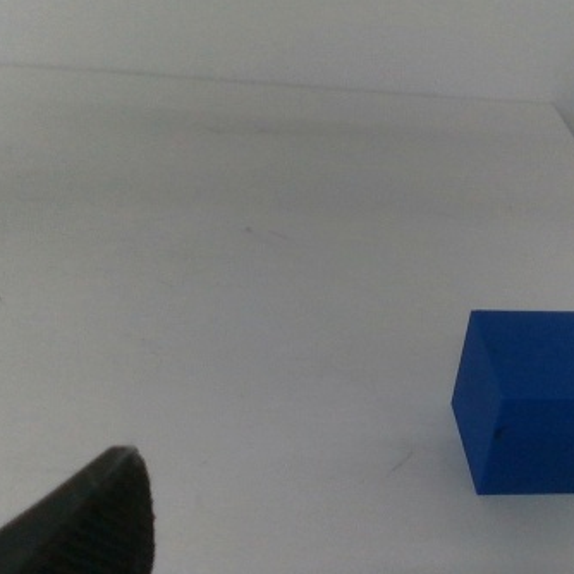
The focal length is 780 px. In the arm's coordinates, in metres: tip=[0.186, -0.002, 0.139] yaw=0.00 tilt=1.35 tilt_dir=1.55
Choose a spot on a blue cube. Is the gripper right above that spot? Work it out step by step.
Blue cube: at (543, 401)
Where the gripper would land: below the image
Gap right in the image ≈ 0.069 m
Gap up in the image ≈ 0.126 m
Image right, in the arm's axes = (cos(yaw), sin(yaw)) = (cos(0.00), sin(0.00)) = (1.000, 0.000)
Image up, in the arm's axes = (-sin(yaw), cos(yaw)) = (0.000, 1.000)
Move = gap right × image right + gap up × image up = 0.069 × (1.000, 0.000) + 0.126 × (0.000, 1.000) = (0.069, 0.126) m
Target = tip + move = (0.186, -0.002) + (0.069, 0.126) = (0.255, 0.124) m
Length of the move = √(0.069² + 0.126²) = 0.144 m
Lined up (within 0.02 m)? 0.144 ≥ 0.02, so no
